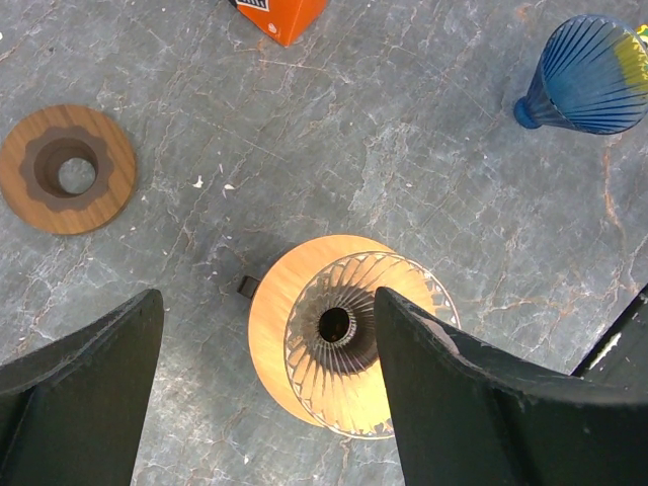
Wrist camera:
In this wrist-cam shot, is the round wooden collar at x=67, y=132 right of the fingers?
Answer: No
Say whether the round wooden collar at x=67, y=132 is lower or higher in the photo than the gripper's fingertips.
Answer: Higher
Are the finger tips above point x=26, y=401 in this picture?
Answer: Yes
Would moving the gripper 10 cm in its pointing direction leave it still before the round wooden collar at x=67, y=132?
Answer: Yes
